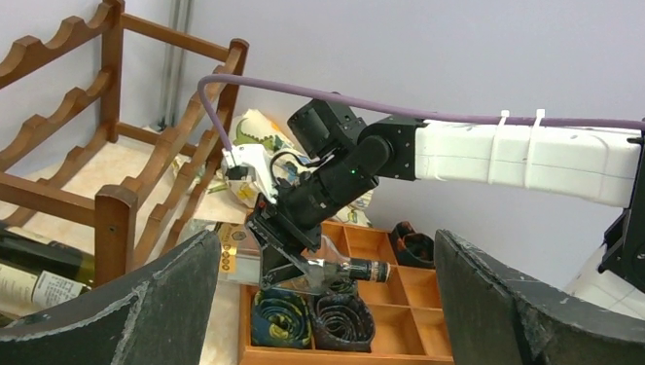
Operator: Please compute the straight-line distance between the wooden tray at 335,359 and the wine rack at 115,231. (Unit: cm) A rough figure will do.
Robot: 33
Operator: Check which of the wooden tray at 335,359 and the wine rack at 115,231 is farther from the camera.
Robot: wooden tray
Operator: The spot at 71,158 — depth? (Unit: cm) A rough figure will do.
Robot: 69
